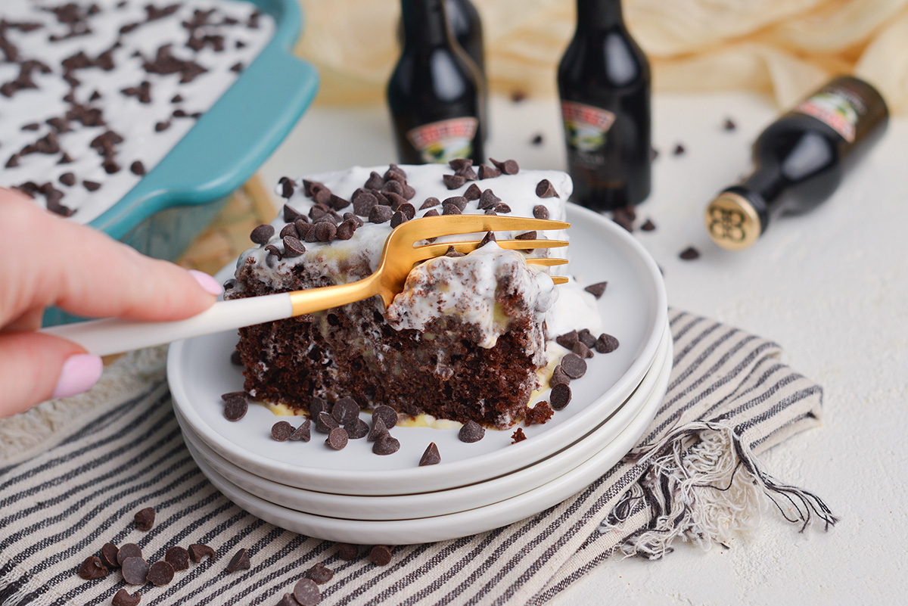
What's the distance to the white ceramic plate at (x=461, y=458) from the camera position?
Approximately 37.9 centimeters
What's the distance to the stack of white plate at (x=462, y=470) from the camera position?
Approximately 36.4 centimeters
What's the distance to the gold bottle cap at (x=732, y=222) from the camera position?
Approximately 51.3 centimeters
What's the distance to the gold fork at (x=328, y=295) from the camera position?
Approximately 36.8 centimeters
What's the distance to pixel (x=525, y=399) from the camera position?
Approximately 39.1 centimeters
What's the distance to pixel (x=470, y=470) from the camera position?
Approximately 36.4 centimeters
